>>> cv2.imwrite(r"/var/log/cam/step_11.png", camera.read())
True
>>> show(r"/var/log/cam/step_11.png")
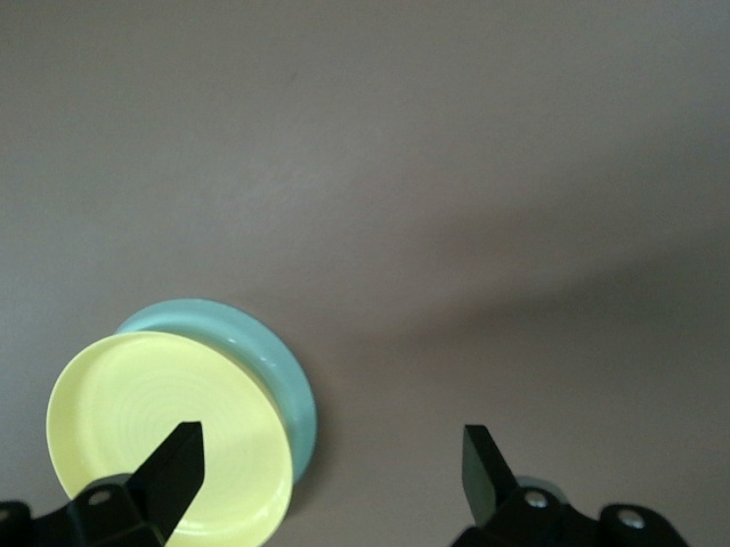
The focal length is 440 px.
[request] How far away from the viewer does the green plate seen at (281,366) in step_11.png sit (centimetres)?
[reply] 30.8
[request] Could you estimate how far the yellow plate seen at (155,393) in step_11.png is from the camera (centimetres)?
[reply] 30.9
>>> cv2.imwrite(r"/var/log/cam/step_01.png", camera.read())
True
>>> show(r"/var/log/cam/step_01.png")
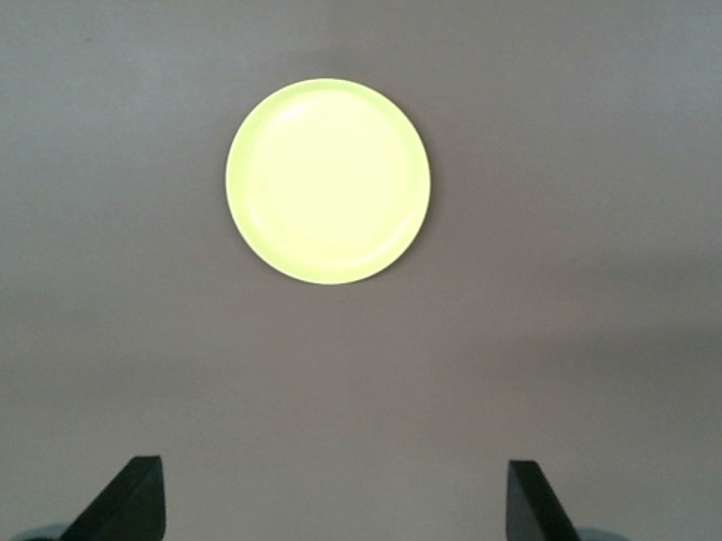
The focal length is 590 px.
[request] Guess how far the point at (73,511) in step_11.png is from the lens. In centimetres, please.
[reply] 10.1
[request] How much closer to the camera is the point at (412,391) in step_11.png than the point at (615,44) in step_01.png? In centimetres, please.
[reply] 18.4
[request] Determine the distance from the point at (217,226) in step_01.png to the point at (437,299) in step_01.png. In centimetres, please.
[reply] 22.4
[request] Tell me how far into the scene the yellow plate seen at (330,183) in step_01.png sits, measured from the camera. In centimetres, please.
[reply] 54.4
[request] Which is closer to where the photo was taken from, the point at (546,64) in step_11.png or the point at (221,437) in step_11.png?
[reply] point at (546,64) in step_11.png
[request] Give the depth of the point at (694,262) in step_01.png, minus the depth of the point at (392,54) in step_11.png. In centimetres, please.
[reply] 26.0
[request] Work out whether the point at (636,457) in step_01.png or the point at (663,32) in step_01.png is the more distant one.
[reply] point at (636,457) in step_01.png
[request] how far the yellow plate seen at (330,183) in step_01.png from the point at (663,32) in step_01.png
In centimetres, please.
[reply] 32.3
